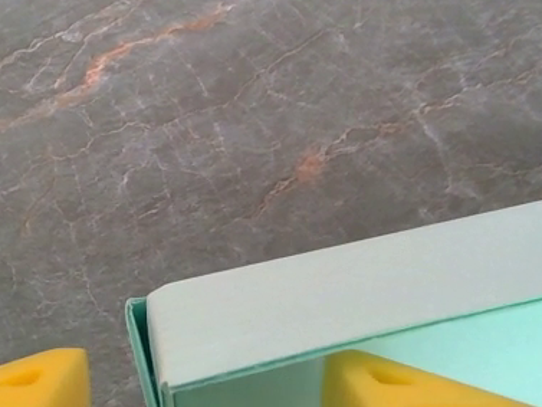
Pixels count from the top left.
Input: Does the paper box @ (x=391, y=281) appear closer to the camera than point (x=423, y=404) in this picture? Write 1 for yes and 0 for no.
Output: 0
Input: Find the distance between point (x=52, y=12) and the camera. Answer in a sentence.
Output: I'd say 0.28 m.
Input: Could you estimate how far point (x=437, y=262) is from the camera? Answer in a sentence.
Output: I'd estimate 0.11 m.
